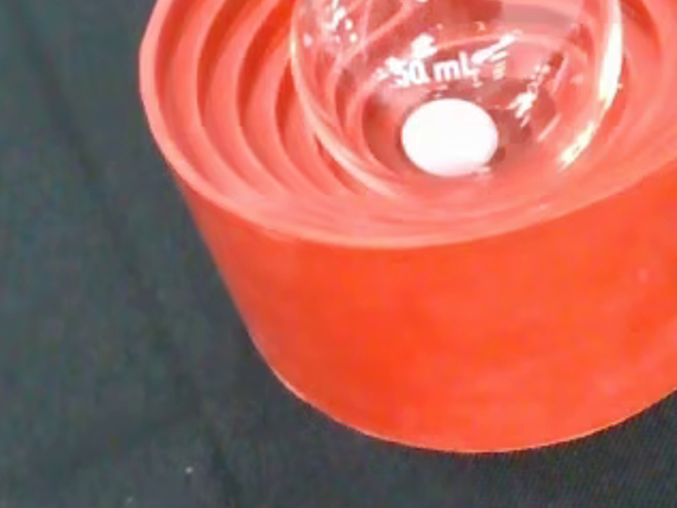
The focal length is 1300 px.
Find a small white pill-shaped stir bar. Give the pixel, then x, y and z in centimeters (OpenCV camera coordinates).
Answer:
(444, 140), at (1.5, -1.6, 17.9)

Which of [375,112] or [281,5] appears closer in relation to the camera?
[375,112]

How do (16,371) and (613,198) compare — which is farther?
(16,371)

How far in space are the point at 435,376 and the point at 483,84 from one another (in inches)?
1.61

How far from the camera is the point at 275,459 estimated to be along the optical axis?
0.679 ft

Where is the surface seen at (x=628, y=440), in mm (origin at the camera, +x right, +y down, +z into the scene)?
(43, 28, 194)

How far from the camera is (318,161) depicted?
0.654 ft

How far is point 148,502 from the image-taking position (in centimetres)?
20.7

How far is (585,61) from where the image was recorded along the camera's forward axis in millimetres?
182

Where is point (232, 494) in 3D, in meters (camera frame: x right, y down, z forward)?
(-0.017, 0.038, 0.205)

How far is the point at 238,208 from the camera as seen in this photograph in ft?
0.566

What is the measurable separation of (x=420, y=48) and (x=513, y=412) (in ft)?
0.176

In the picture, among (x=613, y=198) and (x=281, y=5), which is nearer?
(x=613, y=198)

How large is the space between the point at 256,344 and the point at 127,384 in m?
0.024

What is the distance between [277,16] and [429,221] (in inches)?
2.37

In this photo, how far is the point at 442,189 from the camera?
180mm

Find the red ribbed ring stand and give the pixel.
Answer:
[508,273]

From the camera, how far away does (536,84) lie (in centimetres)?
17.8

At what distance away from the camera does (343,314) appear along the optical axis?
0.176 meters
